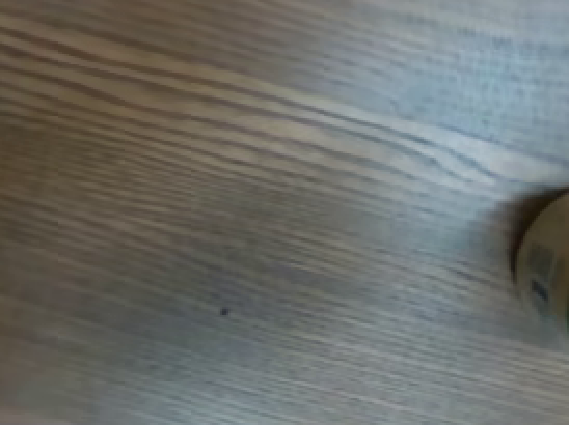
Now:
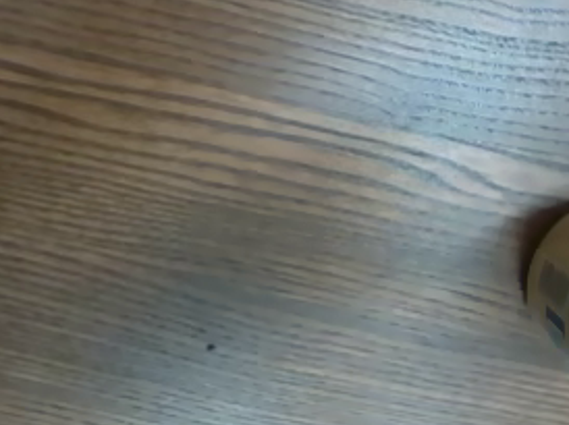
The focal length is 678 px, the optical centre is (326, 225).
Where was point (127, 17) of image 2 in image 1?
[165, 9]
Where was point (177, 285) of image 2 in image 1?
[197, 253]
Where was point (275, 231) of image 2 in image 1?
[288, 206]
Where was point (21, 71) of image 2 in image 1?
[68, 53]
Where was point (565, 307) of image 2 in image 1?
[548, 279]
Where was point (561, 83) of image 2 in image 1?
[551, 82]
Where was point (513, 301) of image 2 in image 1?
[504, 281]
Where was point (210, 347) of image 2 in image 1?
[224, 312]
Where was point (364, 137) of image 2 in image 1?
[372, 124]
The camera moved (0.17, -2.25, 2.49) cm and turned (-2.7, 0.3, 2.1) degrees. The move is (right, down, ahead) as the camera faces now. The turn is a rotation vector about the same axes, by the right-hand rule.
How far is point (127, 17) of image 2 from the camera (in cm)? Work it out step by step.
Same point in image 1: (165, 9)
Lens distortion: small
Without the rotation = (165, 9) rotated by (2.7, -0.3, -2.1) degrees = (150, -21)
Shift in y = -21 - 17 = -38 px
Pixels from centre = -21 - 225 = -246 px
Depth = (focal length * move down - pixels from centre * move ahead) / shift = (678 * (-2.25) - (-246) * 2.49) / (-38) = (-1525.5 - (-612.54)) / (-38) = -912.96 / (-38) = 24.0 cm
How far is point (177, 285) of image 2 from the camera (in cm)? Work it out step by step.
Same point in image 1: (197, 253)
Lens distortion: small
Without the rotation = (197, 253) rotated by (2.7, -0.3, -2.1) degrees = (194, 226)
Shift in y = 226 - 285 = -59 px
Pixels from centre = 226 - 225 = 1 px
Depth = (focal length * move down - pixels from centre * move ahead) / shift = (678 * (-2.25) - 1 * 2.49) / (-59) = (-1525.5 - 2.49) / (-59) = -1527.99 / (-59) = 25.9 cm
